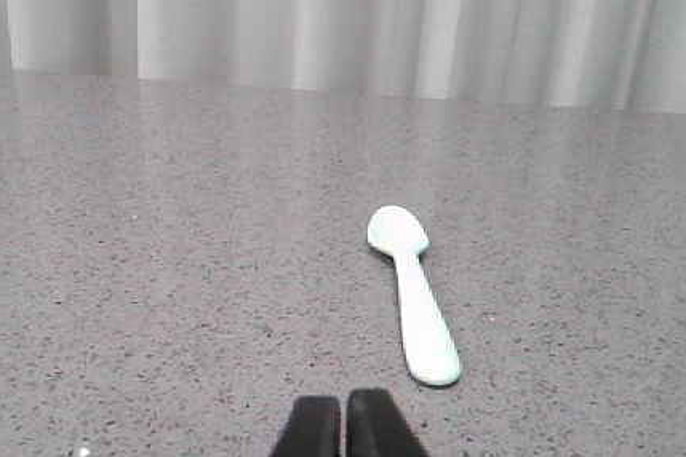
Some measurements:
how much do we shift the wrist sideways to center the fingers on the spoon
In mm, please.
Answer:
Right: 38 mm.
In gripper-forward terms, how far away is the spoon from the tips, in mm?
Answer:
302 mm.
